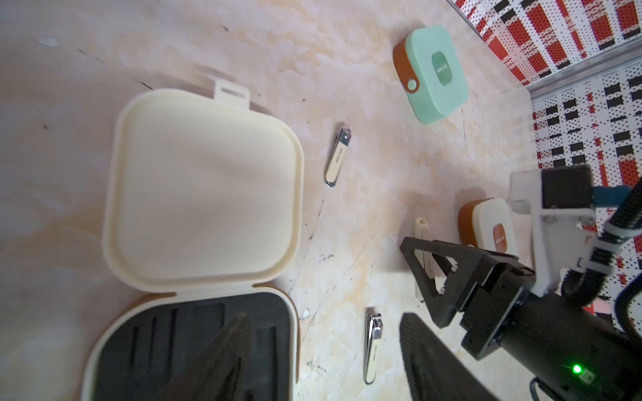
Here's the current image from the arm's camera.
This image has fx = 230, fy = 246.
Compared with the jaws, is the mint case near [434, 73] on the left or the right?
Right, judging by the image.
What is the two-direction offset between the gripper axis and the open cream case near [201, 194]?
Translate 8.1cm left and 2.2cm up.
How far is the mint case near [434, 73] displaced vertically from the end effector's aim, in the end effector frame?
Target offset 9.2cm up.
For this image, determine the depth of the mint case near [434, 73].
27.8cm.
How far should the end effector advance along its axis to be level with the open cream case near [201, 194]?
Approximately 7.2cm.
